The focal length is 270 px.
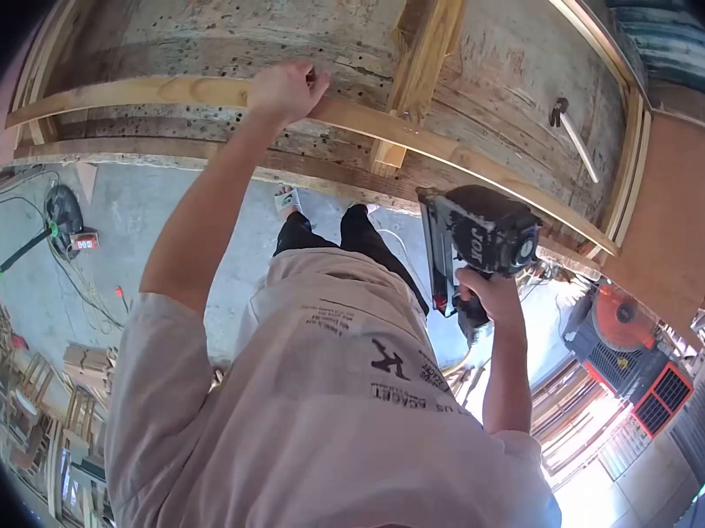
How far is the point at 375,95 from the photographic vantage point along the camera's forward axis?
1.419 feet

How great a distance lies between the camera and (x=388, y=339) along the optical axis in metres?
0.271

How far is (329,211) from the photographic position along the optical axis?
1215mm

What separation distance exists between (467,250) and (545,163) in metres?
0.528

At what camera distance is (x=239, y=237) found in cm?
122.8

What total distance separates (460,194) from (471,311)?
178 millimetres

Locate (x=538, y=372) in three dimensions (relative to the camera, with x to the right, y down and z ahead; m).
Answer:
(2.399, 1.411, 2.682)

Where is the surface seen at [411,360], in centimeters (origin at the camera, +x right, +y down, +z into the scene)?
(6.2, 10.3, 27.2)

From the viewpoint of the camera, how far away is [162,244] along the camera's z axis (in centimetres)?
21.9

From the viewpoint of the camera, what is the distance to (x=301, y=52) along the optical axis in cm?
36.5

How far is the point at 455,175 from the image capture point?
1.712ft

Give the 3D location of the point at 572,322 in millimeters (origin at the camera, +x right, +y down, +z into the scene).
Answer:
(2434, 637, 2221)

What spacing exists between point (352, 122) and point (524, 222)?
273mm

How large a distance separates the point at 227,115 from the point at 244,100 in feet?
0.343

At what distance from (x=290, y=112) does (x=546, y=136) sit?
642mm

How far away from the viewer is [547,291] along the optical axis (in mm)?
1875

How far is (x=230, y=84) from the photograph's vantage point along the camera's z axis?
11.36 inches
